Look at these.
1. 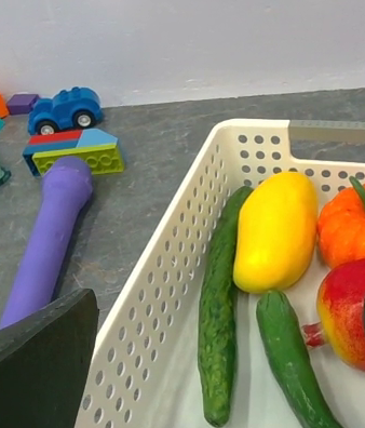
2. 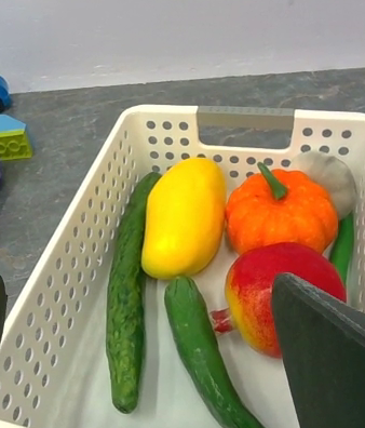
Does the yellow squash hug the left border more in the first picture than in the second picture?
no

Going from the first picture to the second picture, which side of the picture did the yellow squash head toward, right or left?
left

